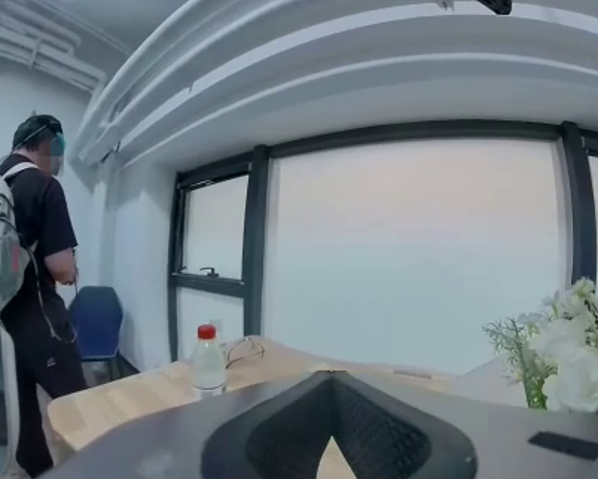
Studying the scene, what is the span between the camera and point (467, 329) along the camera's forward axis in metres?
0.754

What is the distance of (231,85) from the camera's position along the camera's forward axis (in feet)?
3.480

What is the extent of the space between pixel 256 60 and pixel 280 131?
36.9 cm

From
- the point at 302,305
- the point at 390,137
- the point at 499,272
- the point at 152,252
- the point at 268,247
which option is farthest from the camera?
the point at 152,252

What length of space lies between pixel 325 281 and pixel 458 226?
2.231 feet

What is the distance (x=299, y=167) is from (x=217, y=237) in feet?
2.380

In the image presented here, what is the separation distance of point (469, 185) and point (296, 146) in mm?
899

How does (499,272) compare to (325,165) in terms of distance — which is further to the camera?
(325,165)

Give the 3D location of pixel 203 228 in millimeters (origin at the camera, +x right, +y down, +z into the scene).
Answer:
(-701, -88, 1607)

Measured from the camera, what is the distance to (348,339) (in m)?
1.008

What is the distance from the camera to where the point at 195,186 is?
1665 millimetres

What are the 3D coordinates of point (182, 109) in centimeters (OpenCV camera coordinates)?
(-72.1, -80.2, 123.8)

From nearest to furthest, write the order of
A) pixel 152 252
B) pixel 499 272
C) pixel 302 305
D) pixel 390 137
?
pixel 499 272
pixel 390 137
pixel 302 305
pixel 152 252

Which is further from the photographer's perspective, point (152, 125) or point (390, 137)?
point (152, 125)

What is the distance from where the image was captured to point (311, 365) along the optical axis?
2.092 ft

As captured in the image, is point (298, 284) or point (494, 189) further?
point (298, 284)

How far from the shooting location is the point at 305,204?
121.1cm

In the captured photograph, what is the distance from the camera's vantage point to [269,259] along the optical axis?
1285mm

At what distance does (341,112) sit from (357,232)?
56.3 cm

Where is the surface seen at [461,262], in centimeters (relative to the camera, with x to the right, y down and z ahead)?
(69.0, 8.7, 80.8)

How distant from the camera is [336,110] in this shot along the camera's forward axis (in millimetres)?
936

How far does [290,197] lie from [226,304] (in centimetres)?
78.4

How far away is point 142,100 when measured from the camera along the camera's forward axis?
108.1cm
